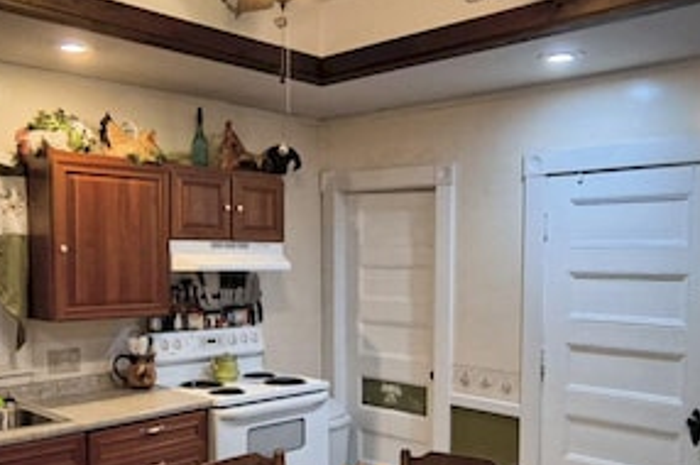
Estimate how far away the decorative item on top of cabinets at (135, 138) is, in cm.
361.9
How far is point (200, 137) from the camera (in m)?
3.984
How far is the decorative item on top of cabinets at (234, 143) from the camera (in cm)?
405.1
